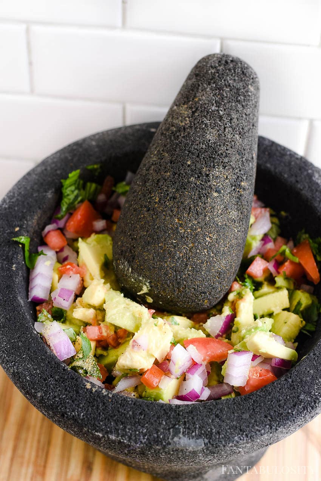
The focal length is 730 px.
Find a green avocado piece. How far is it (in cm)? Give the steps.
Pixel: (271, 302)
Edges: (253, 310), (288, 295)
Span in pixels = √((288 − 253)² + (310 − 295)²) = 38 px
True span ≈ 2.4 cm
Distance = focal length × true span / span in pixels = 730 × 2.4 / 38 = 46.1 cm
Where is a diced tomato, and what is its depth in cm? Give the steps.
Pixel: (210, 348)
Edges: (184, 341), (227, 353)
Span in pixels = √((227 − 184)² + (353 − 341)²) = 45 px
True span ≈ 2.7 cm
Distance = focal length × true span / span in pixels = 730 × 2.7 / 45 = 43.8 cm
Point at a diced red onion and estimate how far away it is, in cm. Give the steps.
Pixel: (58, 341)
Edges: (47, 325), (69, 357)
Span in pixels = √((69 − 47)² + (357 − 325)²) = 39 px
True span ≈ 2.3 cm
Distance = focal length × true span / span in pixels = 730 × 2.3 / 39 = 43.1 cm
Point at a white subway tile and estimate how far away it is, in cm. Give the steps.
Pixel: (114, 64)
Edges: (33, 61), (216, 51)
Span in pixels = √((216 − 33)² + (61 − 51)²) = 183 px
True span ≈ 13.1 cm
Distance = focal length × true span / span in pixels = 730 × 13.1 / 183 = 52.3 cm
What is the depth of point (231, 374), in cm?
41.3
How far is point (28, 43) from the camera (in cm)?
51.8
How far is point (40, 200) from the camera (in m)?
0.48
